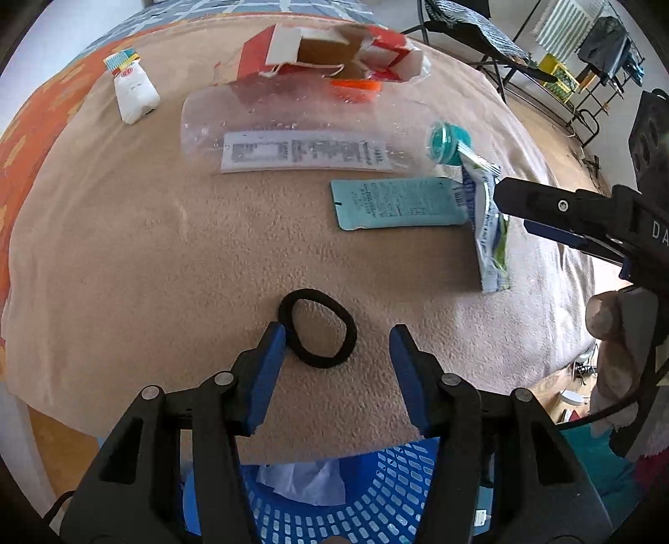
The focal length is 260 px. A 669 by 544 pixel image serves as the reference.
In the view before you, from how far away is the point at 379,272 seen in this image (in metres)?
0.141

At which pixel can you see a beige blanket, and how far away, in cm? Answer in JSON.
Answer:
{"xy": [146, 250], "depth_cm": 11.5}

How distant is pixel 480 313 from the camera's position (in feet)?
0.492

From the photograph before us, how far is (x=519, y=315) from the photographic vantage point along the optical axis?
0.525 feet

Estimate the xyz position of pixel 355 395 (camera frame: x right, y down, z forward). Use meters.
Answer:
(0.010, 0.066, 0.118)

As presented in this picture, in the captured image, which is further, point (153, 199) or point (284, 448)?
point (153, 199)

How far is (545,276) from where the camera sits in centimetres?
18.4

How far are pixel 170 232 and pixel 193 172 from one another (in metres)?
0.042

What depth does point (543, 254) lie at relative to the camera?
0.629 feet

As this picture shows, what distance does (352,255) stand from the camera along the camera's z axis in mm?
141

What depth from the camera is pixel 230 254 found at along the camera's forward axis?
12.6cm

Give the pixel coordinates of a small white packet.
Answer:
[134,90]

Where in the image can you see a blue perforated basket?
(368, 502)

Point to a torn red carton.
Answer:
(326,52)

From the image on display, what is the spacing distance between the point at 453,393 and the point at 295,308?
0.083 m

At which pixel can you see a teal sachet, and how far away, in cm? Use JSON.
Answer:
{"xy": [397, 203], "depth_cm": 15.2}

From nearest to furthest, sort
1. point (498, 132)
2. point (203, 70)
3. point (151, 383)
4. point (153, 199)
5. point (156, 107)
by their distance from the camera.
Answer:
point (151, 383), point (153, 199), point (156, 107), point (203, 70), point (498, 132)

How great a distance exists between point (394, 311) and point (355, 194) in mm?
71

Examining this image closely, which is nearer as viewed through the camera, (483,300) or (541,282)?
(483,300)

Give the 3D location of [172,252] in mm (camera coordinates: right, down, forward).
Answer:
(-88, -7, 119)

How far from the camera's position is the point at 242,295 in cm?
12.1

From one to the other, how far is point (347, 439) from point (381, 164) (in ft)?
0.567

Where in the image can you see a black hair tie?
(319, 329)
